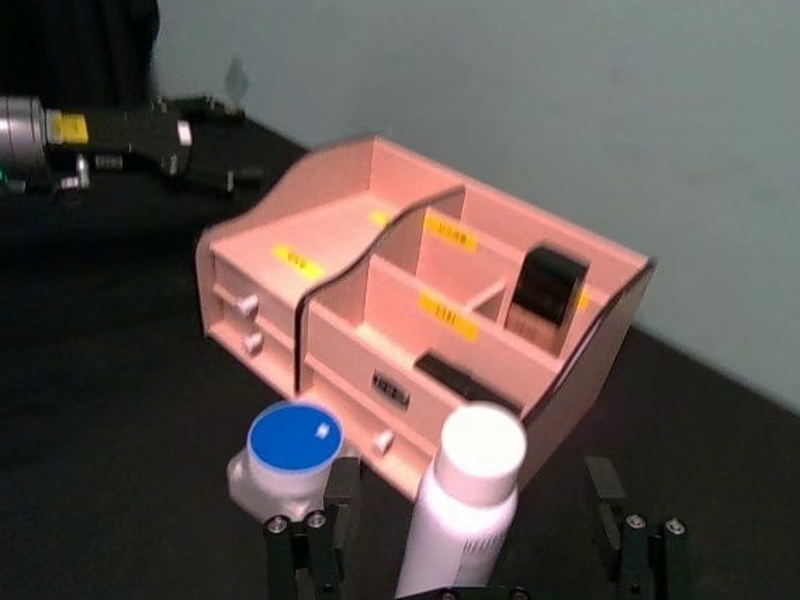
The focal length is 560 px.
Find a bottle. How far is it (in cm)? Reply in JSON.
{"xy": [464, 512], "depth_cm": 21.5}
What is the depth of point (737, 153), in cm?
47.2
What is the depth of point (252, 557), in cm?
31.2
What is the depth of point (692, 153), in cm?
49.5
